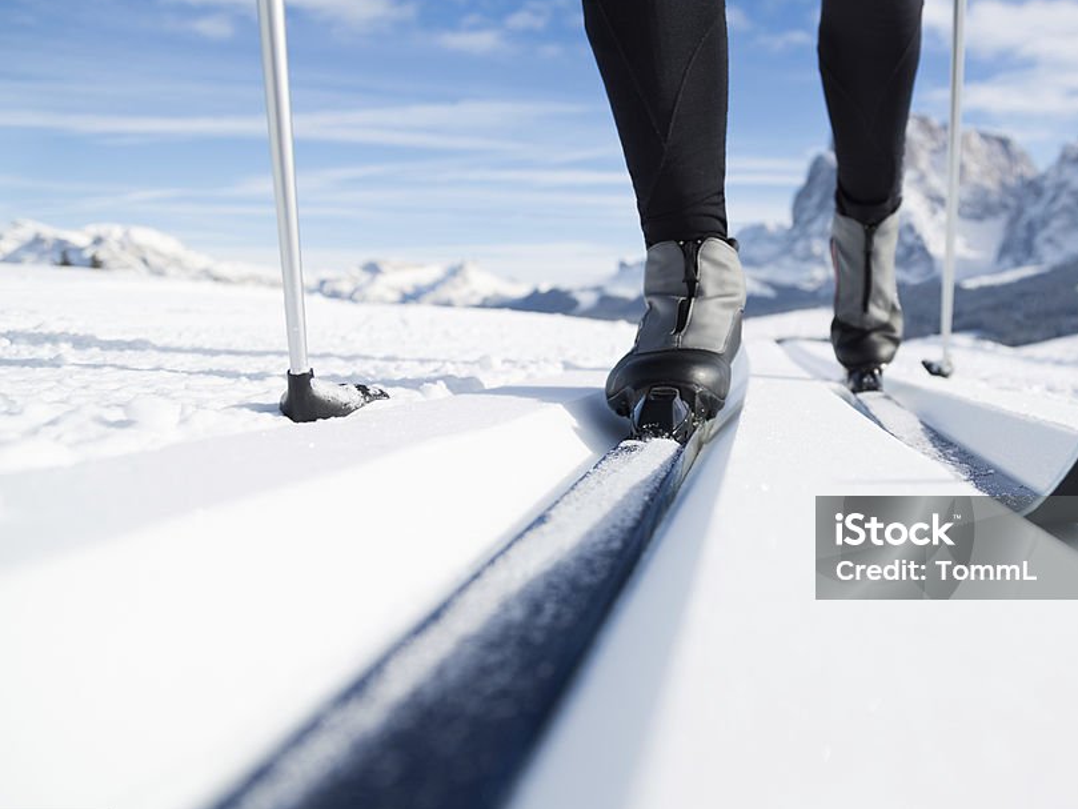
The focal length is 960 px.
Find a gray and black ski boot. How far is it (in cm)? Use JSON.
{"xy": [682, 337], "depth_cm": 83.1}
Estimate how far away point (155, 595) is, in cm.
75.6
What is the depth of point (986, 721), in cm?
75.0
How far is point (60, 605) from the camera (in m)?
0.751
